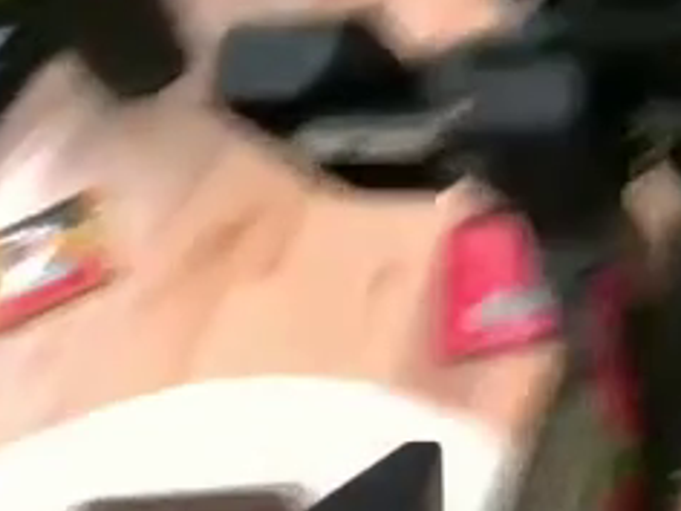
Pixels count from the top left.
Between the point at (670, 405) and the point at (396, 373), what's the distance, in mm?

About 217 millimetres

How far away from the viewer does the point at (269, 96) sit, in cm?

About 18.1 centimetres

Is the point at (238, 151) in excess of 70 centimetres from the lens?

No

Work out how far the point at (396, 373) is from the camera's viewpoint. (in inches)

About 13.9 inches

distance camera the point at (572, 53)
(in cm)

About 15.5 centimetres

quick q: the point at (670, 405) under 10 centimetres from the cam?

No

